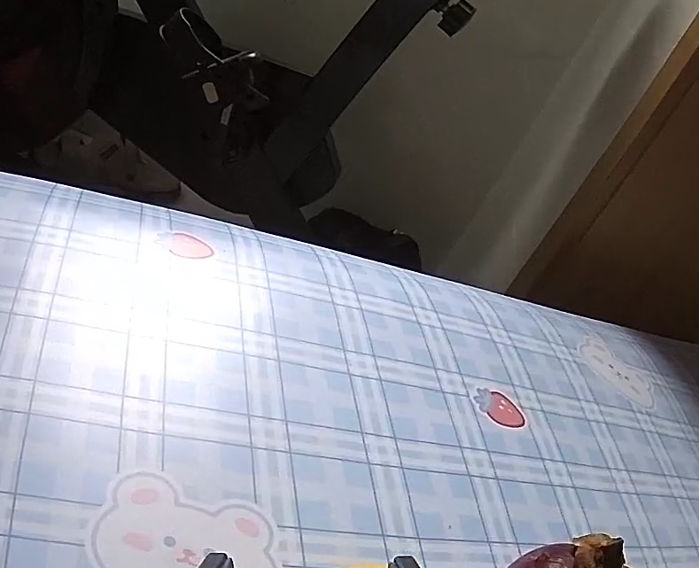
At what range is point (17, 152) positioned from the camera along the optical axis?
98.7 cm

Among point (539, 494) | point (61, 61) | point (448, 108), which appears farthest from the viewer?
point (448, 108)

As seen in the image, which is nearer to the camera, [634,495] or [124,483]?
[124,483]

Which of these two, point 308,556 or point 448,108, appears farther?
point 448,108

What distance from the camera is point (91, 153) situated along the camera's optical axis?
1055mm

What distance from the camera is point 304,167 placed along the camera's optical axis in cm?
95.2

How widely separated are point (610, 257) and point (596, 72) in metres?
0.394

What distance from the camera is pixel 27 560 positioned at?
0.564ft

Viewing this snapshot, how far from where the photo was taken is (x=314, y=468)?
250 millimetres

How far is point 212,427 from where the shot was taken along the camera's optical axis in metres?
0.244

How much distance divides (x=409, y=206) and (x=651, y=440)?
37.38 inches

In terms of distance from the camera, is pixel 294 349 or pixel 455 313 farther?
pixel 455 313

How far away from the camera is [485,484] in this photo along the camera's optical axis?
283 millimetres

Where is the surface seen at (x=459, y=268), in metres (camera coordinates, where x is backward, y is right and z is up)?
(-1.136, 0.188, 0.030)

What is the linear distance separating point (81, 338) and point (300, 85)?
2.244ft

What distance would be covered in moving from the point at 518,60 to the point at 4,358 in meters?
1.054

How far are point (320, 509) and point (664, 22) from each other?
26.33 inches

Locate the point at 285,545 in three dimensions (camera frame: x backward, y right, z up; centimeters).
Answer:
(-21.7, -2.2, -9.0)

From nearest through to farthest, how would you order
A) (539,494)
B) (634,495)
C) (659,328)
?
1. (539,494)
2. (634,495)
3. (659,328)

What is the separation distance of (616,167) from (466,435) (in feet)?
1.079

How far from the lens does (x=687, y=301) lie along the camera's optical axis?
1.827ft

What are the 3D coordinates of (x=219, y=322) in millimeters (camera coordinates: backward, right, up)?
(-292, -58, -17)

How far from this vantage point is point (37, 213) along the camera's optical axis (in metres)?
0.301
